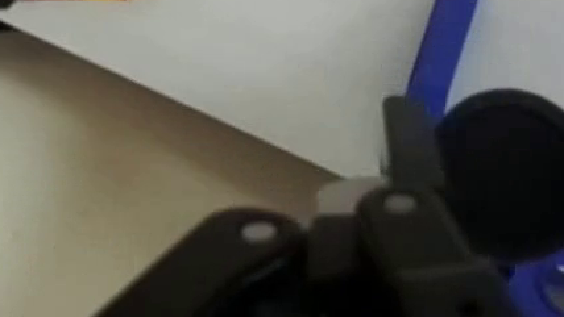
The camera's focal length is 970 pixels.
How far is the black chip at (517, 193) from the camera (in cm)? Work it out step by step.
True span ≈ 3.1 cm
Endpoints: (509, 89), (523, 262)
Apparent span = sqrt((523 - 509)^2 + (262 - 89)^2) = 174 px
Depth = focal length * true span / apparent span = 970 * 3.1 / 174 = 17.3 cm
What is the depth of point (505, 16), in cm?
36.6
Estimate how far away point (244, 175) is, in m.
0.469
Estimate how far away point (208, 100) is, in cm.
41.2
